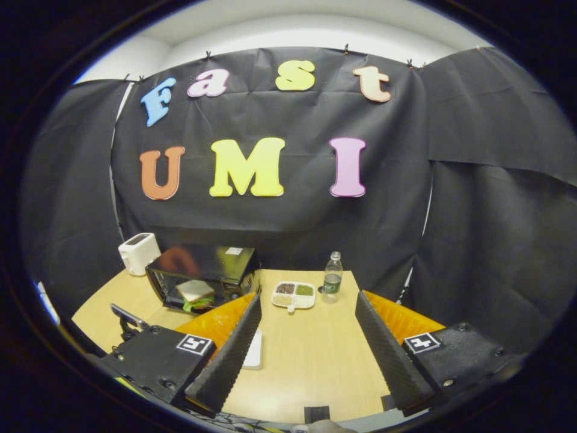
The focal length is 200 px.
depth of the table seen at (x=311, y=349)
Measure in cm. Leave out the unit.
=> 38.6
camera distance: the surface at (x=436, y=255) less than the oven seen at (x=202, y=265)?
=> no
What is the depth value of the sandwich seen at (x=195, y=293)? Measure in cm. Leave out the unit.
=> 56.1
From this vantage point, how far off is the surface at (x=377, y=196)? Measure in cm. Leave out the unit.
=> 78.6
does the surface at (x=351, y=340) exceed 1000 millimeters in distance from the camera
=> no
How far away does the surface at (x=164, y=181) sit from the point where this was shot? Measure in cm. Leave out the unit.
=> 81.4
